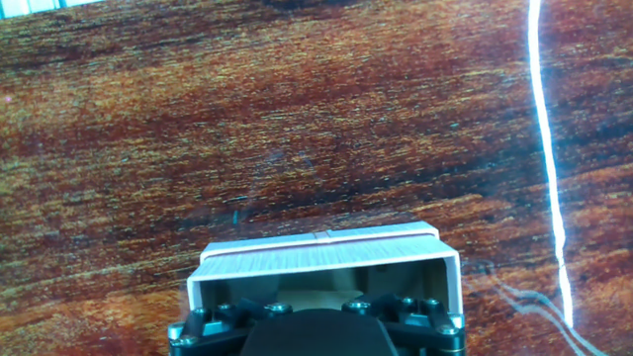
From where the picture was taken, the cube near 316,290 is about 31.2 cm away.
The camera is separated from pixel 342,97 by 30.9 cm.
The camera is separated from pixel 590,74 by 31.9 cm.
